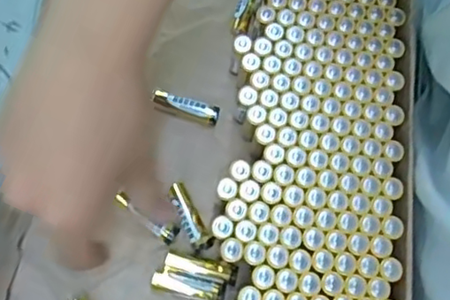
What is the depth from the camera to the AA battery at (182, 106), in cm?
42.2
